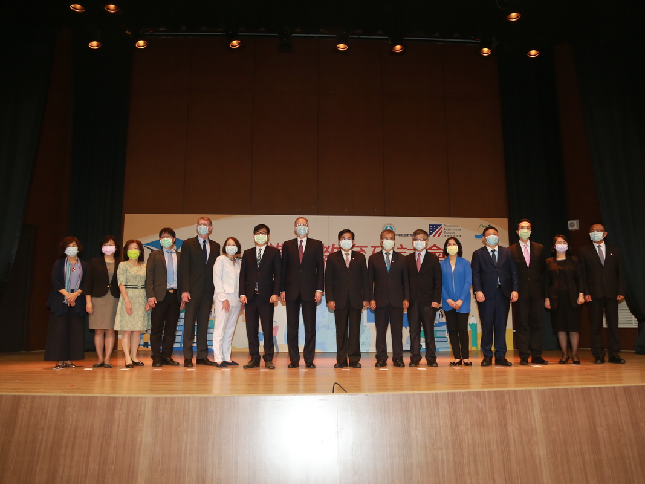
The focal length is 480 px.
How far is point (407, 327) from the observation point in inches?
296

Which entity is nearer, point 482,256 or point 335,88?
point 482,256

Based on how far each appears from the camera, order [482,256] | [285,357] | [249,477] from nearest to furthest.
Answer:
[249,477] < [482,256] < [285,357]

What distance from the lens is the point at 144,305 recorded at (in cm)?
497

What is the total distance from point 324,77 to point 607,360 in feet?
19.5

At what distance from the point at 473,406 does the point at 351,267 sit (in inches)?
90.1

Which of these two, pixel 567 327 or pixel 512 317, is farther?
pixel 512 317

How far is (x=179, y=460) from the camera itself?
8.52ft

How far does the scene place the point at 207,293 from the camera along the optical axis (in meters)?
5.09

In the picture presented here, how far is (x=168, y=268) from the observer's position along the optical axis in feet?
16.6

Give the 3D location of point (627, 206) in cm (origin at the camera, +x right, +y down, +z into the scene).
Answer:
(417, -49, 650)

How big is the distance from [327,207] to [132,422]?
5.57 meters

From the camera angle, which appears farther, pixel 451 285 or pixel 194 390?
pixel 451 285

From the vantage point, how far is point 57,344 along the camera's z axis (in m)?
4.82

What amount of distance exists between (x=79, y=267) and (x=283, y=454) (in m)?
3.43

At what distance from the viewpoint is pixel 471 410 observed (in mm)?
2780

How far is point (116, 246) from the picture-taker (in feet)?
16.8

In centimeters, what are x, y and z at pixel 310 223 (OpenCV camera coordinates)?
(-19, -29, 750)

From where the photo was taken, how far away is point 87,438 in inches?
105

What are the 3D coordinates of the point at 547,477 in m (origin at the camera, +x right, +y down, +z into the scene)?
(1.27, 1.32, 2.69)

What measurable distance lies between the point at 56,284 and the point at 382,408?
12.2ft

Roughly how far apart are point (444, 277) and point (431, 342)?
2.30 ft

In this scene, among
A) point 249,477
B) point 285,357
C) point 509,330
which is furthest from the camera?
point 509,330
